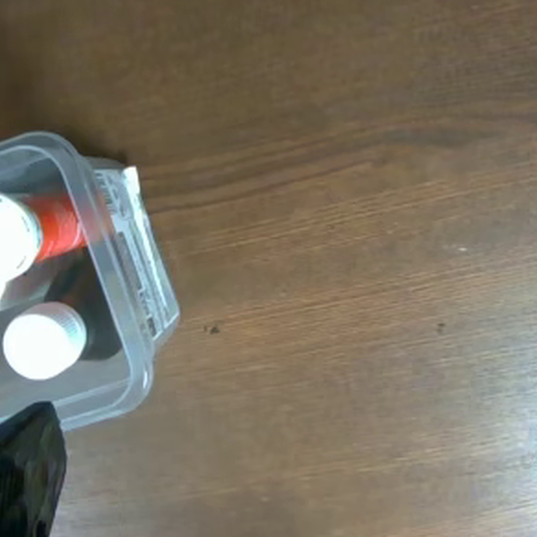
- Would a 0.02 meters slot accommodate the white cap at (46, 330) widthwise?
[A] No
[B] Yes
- [A] No
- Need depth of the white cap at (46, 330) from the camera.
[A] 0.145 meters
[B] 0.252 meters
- [B] 0.252 meters
